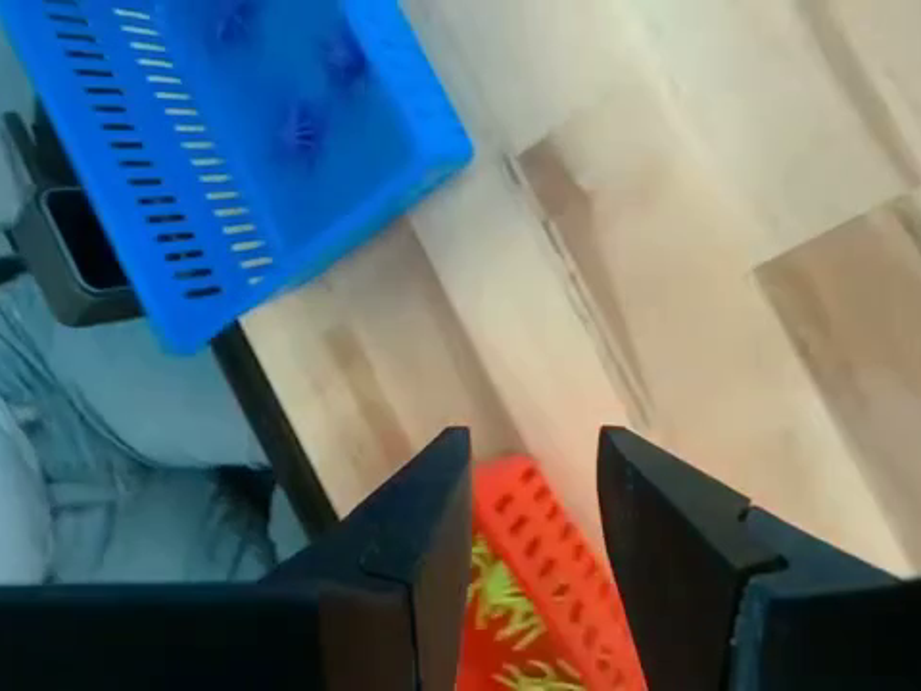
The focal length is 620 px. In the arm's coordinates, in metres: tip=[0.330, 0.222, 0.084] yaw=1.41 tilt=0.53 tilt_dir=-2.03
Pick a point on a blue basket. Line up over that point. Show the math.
Blue basket: at (252, 114)
Where the gripper would land: (666, 353)
Error right in the image ~ -0.155 m
Error up in the image ~ 0.077 m
Image right, in the arm's axes = (cos(yaw), sin(yaw)) = (cos(1.41), sin(1.41)) = (0.160, 0.987)
Image up, in the arm's axes = (-sin(yaw), cos(yaw)) = (-0.987, 0.160)
Move = error right * image right + error up * image up = -0.155 * (0.160, 0.987) + 0.077 * (-0.987, 0.160) = (-0.101, -0.141) m
New position = tip + move = (0.330, 0.222) + (-0.101, -0.141) = (0.229, 0.081) m
Distance to move = sqrt((-0.101)**2 + (-0.141)**2) = 0.173 m
Lined up before moving (within 0.02 m)? 0.173 >= 0.02, so no
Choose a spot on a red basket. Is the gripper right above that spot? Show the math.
Red basket: at (551, 588)
Where the gripper would land: (666, 353)
Error right in the image ~ -0.017 m
Error up in the image ~ -0.058 m
Image right, in the arm's axes = (cos(yaw), sin(yaw)) = (cos(1.41), sin(1.41)) = (0.160, 0.987)
Image up, in the arm's axes = (-sin(yaw), cos(yaw)) = (-0.987, 0.160)
Move = error right * image right + error up * image up = -0.017 * (0.160, 0.987) + (-0.058) * (-0.987, 0.160) = (0.055, -0.026) m
New position = tip + move = (0.330, 0.222) + (0.055, -0.026) = (0.385, 0.196) m
Distance to move = sqrt(0.055**2 + (-0.026)**2) = 0.061 m
Lined up (within 0.02 m)? 0.061 >= 0.02, so no
